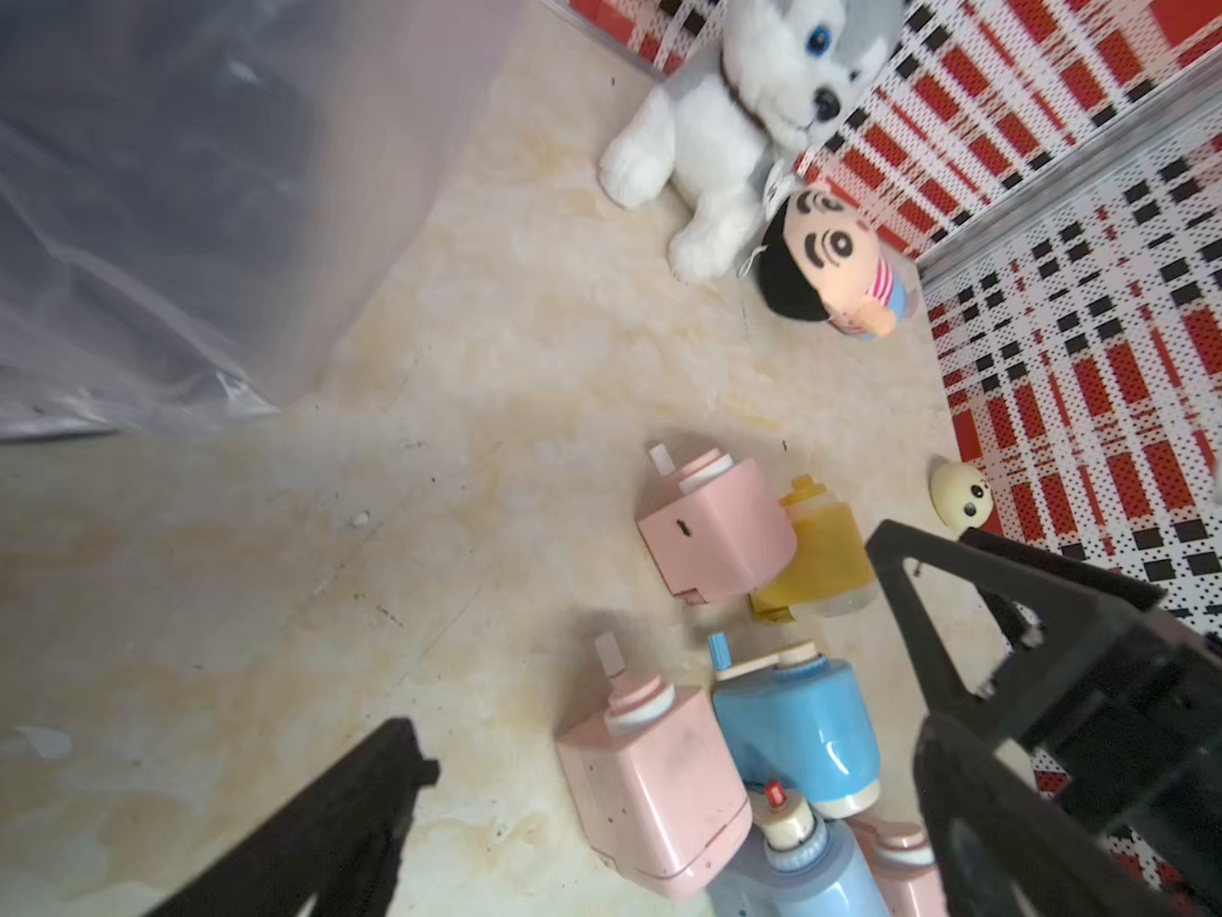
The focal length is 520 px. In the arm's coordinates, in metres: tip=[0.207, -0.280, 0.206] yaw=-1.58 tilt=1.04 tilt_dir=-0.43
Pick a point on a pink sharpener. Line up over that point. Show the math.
Pink sharpener: at (652, 795)
Going straight down, the gripper lands at: (426, 723)
Gap right in the image ≈ 0.078 m
Gap up in the image ≈ -0.024 m
Image right, in the arm's axes = (cos(yaw), sin(yaw)) = (cos(-1.58), sin(-1.58)) = (-0.009, -1.000)
Image up, in the arm's axes = (-sin(yaw), cos(yaw)) = (1.000, -0.009)
Move = gap right × image right + gap up × image up = 0.078 × (-0.009, -1.000) + (-0.024) × (1.000, -0.009) = (-0.025, -0.078) m
Goal = tip + move = (0.207, -0.280) + (-0.025, -0.078) = (0.182, -0.358) m
Distance to move = √((-0.025)² + (-0.078)²) = 0.082 m
Already lined up (within 0.02 m)? 0.082 ≥ 0.02, so no
